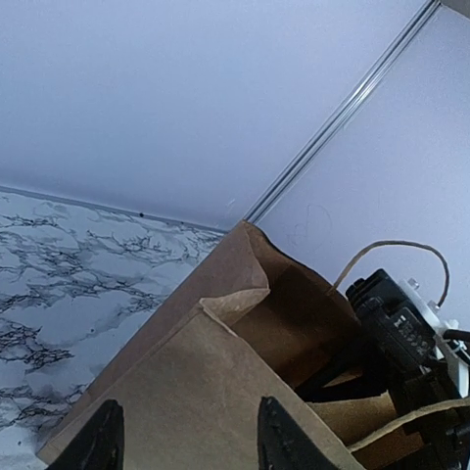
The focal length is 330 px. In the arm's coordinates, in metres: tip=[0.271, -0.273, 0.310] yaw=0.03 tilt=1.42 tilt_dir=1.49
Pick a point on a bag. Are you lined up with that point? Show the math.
Bag: pixel (254, 322)
Going straight down, the gripper lands: below the image
Gap right in the image ≈ 0.099 m
Gap up in the image ≈ 0.121 m
Image right, in the arm's axes = (cos(yaw), sin(yaw)) = (cos(0.03), sin(0.03)) = (1.000, 0.030)
Image up, in the arm's axes = (-sin(yaw), cos(yaw)) = (-0.030, 1.000)
Move = gap right × image right + gap up × image up = 0.099 × (1.000, 0.030) + 0.121 × (-0.030, 1.000) = (0.095, 0.124) m
Goal = tip + move = (0.271, -0.273) + (0.095, 0.124) = (0.366, -0.149) m
Distance to move = √(0.095² + 0.124²) = 0.156 m
Lined up (within 0.02 m)? 0.156 ≥ 0.02, so no
